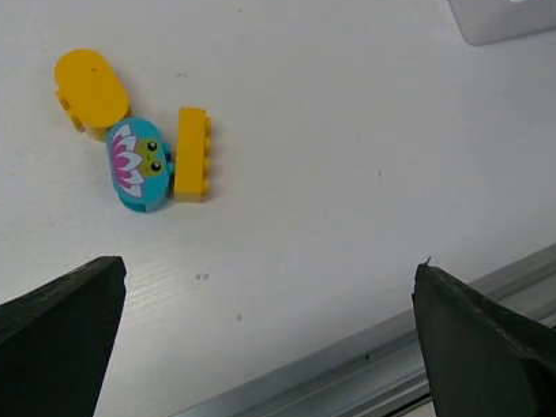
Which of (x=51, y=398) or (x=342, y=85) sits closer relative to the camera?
(x=51, y=398)

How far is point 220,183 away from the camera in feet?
1.355

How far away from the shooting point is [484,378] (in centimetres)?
9.5

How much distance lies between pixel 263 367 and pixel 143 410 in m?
0.088

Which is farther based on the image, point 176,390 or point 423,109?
point 423,109

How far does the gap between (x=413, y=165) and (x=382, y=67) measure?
9.0 cm

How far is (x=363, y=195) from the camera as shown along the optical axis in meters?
0.431

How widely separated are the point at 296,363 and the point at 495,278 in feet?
0.594

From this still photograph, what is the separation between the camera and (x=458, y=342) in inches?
4.26

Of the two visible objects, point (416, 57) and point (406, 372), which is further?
point (416, 57)

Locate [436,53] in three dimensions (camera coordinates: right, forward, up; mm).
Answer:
(141, 472, 137)

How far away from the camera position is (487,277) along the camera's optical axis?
43.6cm

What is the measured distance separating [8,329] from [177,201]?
0.310 metres

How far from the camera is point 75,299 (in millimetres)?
117

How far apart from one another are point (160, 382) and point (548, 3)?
0.426 m

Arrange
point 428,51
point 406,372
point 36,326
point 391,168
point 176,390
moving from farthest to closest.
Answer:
point 428,51
point 391,168
point 406,372
point 176,390
point 36,326

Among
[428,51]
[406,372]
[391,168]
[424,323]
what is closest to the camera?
[424,323]

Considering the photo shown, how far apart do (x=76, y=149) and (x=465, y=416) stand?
0.359 metres

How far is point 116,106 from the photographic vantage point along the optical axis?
0.380 m

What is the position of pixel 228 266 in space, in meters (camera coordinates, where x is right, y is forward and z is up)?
(-0.037, 0.400, -0.043)

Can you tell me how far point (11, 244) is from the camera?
0.377 meters

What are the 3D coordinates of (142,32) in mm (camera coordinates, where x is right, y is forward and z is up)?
(-108, 429, 141)

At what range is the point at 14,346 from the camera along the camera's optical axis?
0.091 meters
